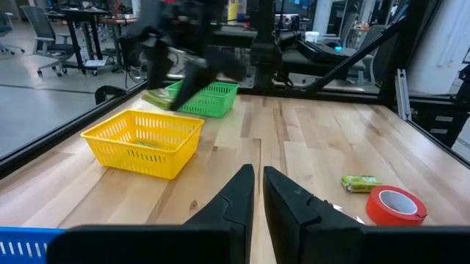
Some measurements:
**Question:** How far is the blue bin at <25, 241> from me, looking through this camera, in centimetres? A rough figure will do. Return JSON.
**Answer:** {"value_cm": 21}

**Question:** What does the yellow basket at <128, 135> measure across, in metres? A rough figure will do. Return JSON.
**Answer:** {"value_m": 0.17}

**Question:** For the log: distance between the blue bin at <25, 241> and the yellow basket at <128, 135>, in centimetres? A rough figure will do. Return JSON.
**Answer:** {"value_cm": 24}

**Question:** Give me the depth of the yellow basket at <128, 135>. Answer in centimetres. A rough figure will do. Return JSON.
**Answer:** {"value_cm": 43}

